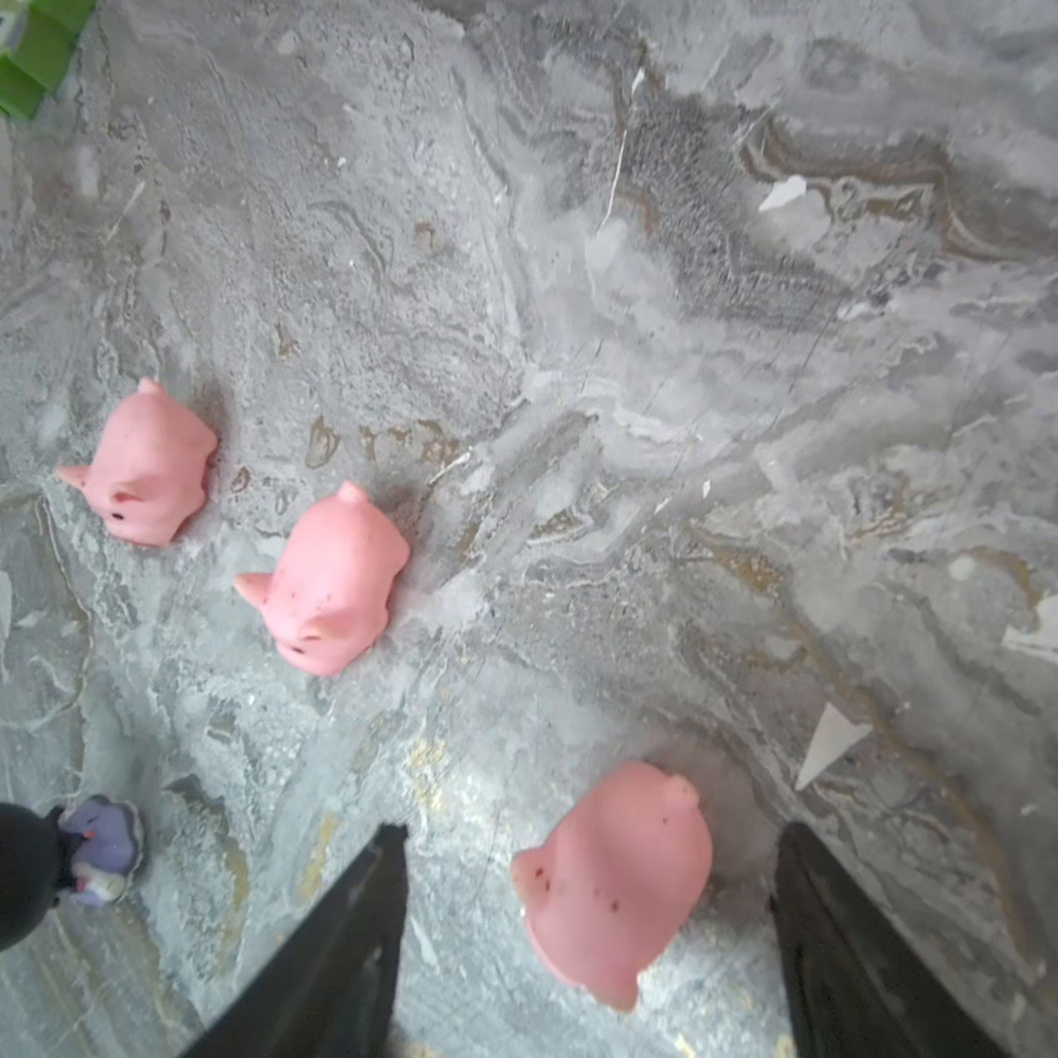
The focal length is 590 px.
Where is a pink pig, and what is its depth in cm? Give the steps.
Location: (610, 883)
Edge pixels: (549, 835), (687, 917)
Apparent size = sqrt((687 - 549)^2 + (917 - 835)^2) = 161 px
Physical size: about 3.1 cm
Depth = focal length * physical size / apparent size = 590 * 3.1 / 161 = 11.4 cm
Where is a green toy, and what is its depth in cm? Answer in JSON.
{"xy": [17, 46], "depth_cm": 28.3}
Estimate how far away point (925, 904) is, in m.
0.121
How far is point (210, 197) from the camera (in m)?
0.240
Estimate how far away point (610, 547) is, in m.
0.157
